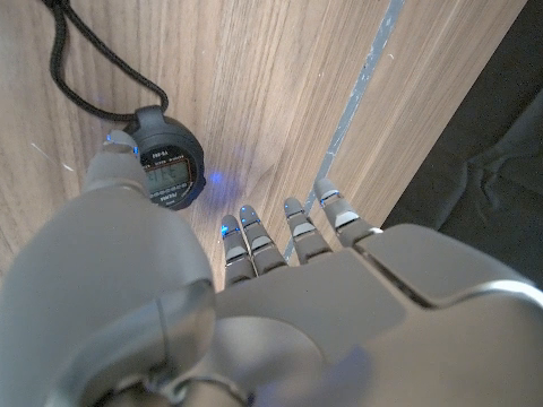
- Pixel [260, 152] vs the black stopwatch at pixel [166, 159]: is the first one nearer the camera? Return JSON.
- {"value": false}
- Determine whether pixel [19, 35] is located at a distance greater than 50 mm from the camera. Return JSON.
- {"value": true}
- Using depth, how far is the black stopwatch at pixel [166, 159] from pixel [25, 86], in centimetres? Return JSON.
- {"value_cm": 7.1}
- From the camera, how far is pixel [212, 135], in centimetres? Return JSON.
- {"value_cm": 18.6}
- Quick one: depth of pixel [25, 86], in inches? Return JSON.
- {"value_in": 4.3}
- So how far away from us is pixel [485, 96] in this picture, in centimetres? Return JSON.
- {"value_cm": 39.9}
